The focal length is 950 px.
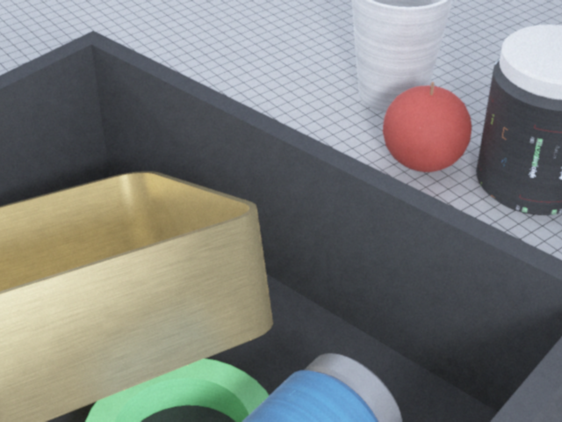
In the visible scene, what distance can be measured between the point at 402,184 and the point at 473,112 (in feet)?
0.974

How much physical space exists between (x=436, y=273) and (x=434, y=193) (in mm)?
195

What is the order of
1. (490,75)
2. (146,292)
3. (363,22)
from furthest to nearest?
(490,75) > (363,22) > (146,292)

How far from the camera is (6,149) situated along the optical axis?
631 mm

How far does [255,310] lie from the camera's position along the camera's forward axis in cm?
51.5

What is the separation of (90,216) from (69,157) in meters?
0.080

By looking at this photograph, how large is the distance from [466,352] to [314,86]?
35.3 centimetres

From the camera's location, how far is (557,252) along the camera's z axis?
2.191 feet

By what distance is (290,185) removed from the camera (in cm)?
58.1

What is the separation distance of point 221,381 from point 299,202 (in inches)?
4.67

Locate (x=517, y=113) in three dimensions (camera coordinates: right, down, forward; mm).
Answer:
(163, -67, 651)

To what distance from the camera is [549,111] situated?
0.636 meters

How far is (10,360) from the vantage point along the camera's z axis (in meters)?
0.442

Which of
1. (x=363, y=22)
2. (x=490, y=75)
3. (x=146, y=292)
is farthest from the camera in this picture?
(x=490, y=75)

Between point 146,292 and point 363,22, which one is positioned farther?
point 363,22

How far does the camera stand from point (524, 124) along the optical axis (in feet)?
2.137

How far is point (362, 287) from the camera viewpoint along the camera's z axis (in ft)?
1.913

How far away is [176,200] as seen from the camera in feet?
1.963

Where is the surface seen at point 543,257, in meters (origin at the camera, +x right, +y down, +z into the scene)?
(0.135, 0.024, 0.486)

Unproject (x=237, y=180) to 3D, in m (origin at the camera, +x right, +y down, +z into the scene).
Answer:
(-0.028, -0.020, 0.614)

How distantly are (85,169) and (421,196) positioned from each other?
28.2 cm

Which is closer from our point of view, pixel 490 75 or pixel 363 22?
pixel 363 22
